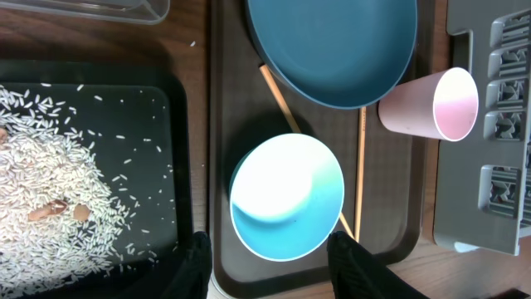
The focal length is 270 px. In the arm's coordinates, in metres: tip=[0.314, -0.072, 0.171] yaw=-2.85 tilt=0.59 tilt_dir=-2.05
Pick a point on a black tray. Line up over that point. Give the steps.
Black tray: pixel (138, 84)
Going straight down, the gripper lands at: (189, 178)
Offset right in the image ≈ -0.042 m
Offset up in the image ≈ 0.084 m
Image right, in the arm's axes = (cos(yaw), sin(yaw)) = (cos(-2.85), sin(-2.85)) = (-0.958, -0.287)
Image up, in the arm's axes = (-sin(yaw), cos(yaw)) = (0.287, -0.958)
Move = offset right × image right + offset up × image up = -0.042 × (-0.958, -0.287) + 0.084 × (0.287, -0.958) = (0.064, -0.068) m
New position = tip + move = (0.314, -0.072) + (0.064, -0.068) = (0.378, -0.140) m
Distance to move = √(0.064² + (-0.068)²) = 0.093 m
Lined up to begin with (within 0.02 m)? 0.093 ≥ 0.02, so no
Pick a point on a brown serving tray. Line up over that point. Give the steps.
Brown serving tray: pixel (247, 120)
Going straight down, the gripper lands at: (189, 178)
Offset right in the image ≈ 0.060 m
Offset up in the image ≈ 0.055 m
Image right, in the arm's axes = (cos(yaw), sin(yaw)) = (cos(-2.85), sin(-2.85)) = (-0.958, -0.287)
Image up, in the arm's axes = (-sin(yaw), cos(yaw)) = (0.287, -0.958)
Move = offset right × image right + offset up × image up = 0.060 × (-0.958, -0.287) + 0.055 × (0.287, -0.958) = (-0.042, -0.070) m
New position = tip + move = (0.314, -0.072) + (-0.042, -0.070) = (0.272, -0.142) m
Distance to move = √((-0.042)² + (-0.070)²) = 0.082 m
Lined up to begin with (within 0.02 m)? 0.082 ≥ 0.02, so no
